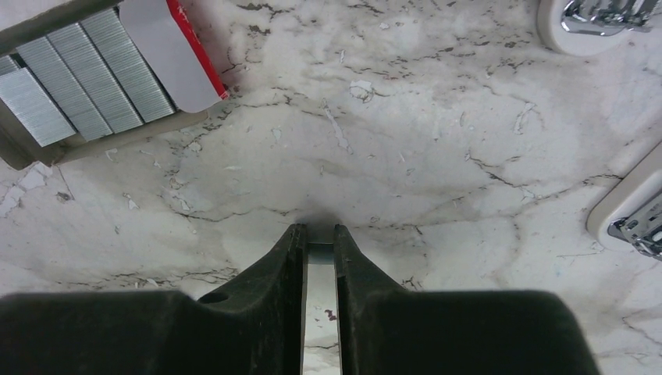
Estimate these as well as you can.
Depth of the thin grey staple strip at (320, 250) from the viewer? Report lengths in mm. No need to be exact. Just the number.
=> 156
